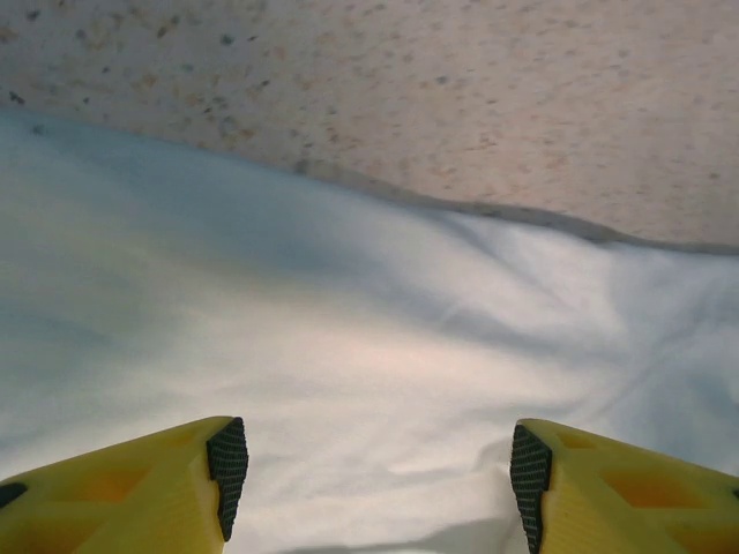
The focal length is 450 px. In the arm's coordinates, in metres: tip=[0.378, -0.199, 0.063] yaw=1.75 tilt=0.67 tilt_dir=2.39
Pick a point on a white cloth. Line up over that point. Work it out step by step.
White cloth: at (183, 285)
Where the gripper would land: (284, 374)
Offset right in the image ≈ -0.028 m
Offset up in the image ≈ 0.029 m
Image right, in the arm's axes = (cos(yaw), sin(yaw)) = (cos(1.75), sin(1.75)) = (-0.178, 0.984)
Image up, in the arm's axes = (-sin(yaw), cos(yaw)) = (-0.984, -0.178)
Move = offset right * image right + offset up * image up = -0.028 * (-0.178, 0.984) + 0.029 * (-0.984, -0.178) = (-0.024, -0.033) m
Target = tip + move = (0.378, -0.199) + (-0.024, -0.033) = (0.354, -0.232) m
Distance to move = sqrt((-0.024)^2 + (-0.033)^2) = 0.041 m
Lined up already (within 0.02 m)? 0.041 >= 0.02, so no
